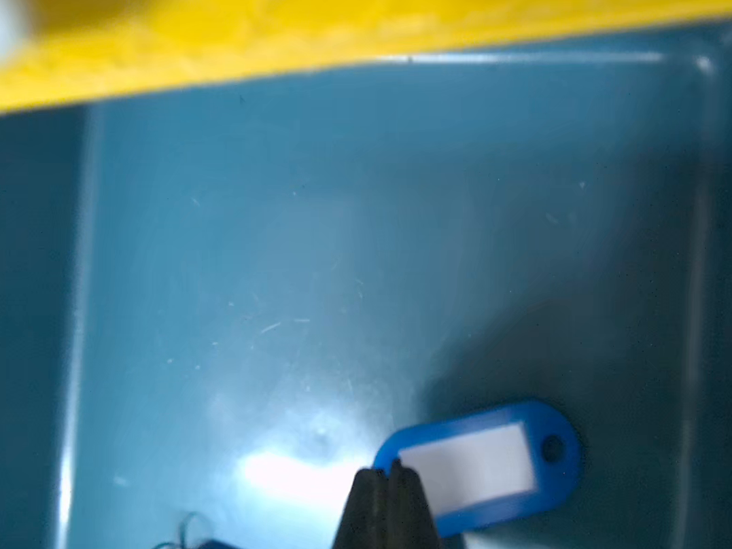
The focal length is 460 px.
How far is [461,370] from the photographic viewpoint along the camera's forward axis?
117 millimetres

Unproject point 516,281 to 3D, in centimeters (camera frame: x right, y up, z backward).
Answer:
(3.7, -0.1, -11.2)

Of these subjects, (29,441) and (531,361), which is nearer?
(531,361)

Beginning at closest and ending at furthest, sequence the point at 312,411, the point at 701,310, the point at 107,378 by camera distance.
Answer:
the point at 701,310, the point at 312,411, the point at 107,378

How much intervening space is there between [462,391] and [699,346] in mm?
53

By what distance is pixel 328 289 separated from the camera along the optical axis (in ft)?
0.415

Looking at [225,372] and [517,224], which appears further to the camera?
[225,372]

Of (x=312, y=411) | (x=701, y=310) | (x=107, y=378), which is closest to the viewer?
(x=701, y=310)

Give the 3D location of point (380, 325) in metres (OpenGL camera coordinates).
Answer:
(0.004, -0.012, -0.122)

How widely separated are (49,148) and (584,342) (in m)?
0.159

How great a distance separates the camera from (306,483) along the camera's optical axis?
0.130 m

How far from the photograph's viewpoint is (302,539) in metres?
0.131

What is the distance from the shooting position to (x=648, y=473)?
0.105m

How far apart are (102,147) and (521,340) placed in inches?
5.46

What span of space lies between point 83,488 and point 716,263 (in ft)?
0.608

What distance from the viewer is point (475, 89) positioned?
11.4 centimetres

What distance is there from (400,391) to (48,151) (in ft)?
0.406

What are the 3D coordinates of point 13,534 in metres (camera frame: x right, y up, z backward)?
(-0.103, -0.071, -0.147)

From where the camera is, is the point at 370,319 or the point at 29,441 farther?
the point at 29,441

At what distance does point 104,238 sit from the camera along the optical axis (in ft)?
0.485

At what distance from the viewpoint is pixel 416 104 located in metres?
0.118

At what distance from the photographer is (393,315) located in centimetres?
12.1

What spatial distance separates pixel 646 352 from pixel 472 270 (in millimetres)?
42
